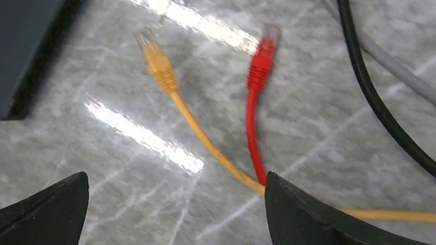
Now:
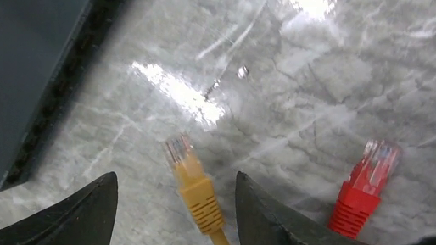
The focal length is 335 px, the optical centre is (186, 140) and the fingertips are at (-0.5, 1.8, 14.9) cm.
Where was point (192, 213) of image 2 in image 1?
[157, 80]
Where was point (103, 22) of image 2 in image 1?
out of view
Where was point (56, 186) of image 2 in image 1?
[50, 116]
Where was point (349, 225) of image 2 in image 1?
[257, 78]
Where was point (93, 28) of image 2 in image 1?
out of view
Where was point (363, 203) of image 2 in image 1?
[263, 63]
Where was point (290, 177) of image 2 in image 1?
[219, 64]
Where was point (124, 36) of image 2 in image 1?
out of view
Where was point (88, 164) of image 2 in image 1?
[77, 90]
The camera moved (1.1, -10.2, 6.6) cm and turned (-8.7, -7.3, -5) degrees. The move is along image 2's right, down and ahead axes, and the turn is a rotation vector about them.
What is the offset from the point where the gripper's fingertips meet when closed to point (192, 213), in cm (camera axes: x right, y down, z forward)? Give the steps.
In image 1: (157, 80)
Lens distortion: small
With the camera's turn undone = (157, 80) rotated by (8.7, 7.3, 5) degrees = (207, 25)
Parallax in y = 25 - 213 = -188 px
Pixels from centre = 25 - 140 = -115 px
Depth = (focal length * move down - pixels from centre * move ahead) / parallax = (335 * (-10.2) - (-115) * 6.6) / (-188) = (-3417 - (-759)) / (-188) = -2658 / (-188) = 14.1 cm
Right of the camera = (x - centre x) * depth / focal length = (192 - 186) * 14.1 / 335 = 0.3 cm
Down from the camera = (y - centre y) * depth / focal length = (213 - 140) * 14.1 / 335 = 3.1 cm
From the fingertips = (right, down, depth) - fingertips = (0.3, 3.1, 14.1) - (-0.5, 1.8, 14.9) = (0.8, 1.3, -0.8) cm
Would closing now pinch that exact spot? yes
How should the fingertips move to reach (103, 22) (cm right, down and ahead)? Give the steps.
In image 1: out of view, so can't triangulate
Depth: about 17.0 cm
Right of the camera = (x - centre x) * depth / focal length = (103 - 186) * 17.0 / 335 = -4.2 cm
Down from the camera = (y - centre y) * depth / focal length = (22 - 140) * 17.0 / 335 = -6.0 cm
From the fingertips = (right, down, depth) - fingertips = (-4.2, -6.0, 17.0) - (-0.5, 1.8, 14.9) = (-3.7, -7.8, 2.1) cm
Would closing now pinch that exact spot? no
